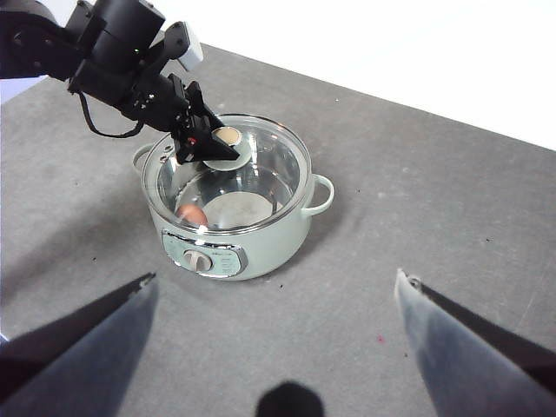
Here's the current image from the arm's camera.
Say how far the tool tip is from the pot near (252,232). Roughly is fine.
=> About 36 centimeters.
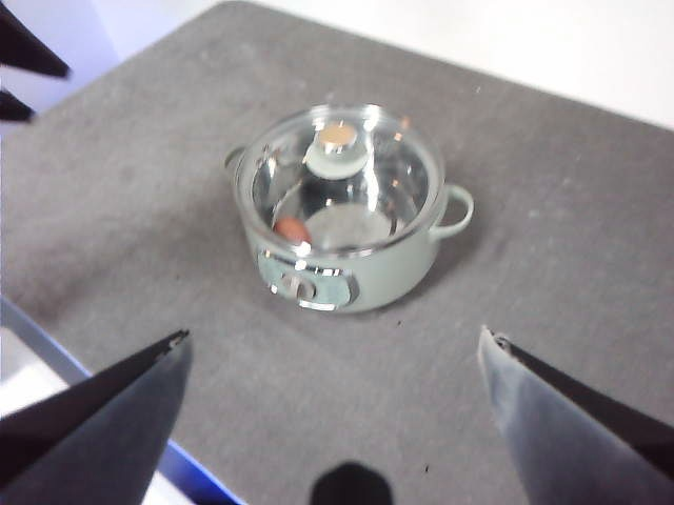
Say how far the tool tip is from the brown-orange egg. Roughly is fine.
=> About 44 centimeters.
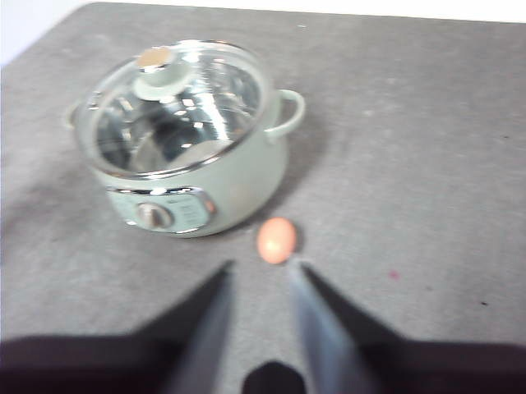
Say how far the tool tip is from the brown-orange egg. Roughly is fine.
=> About 29 centimeters.
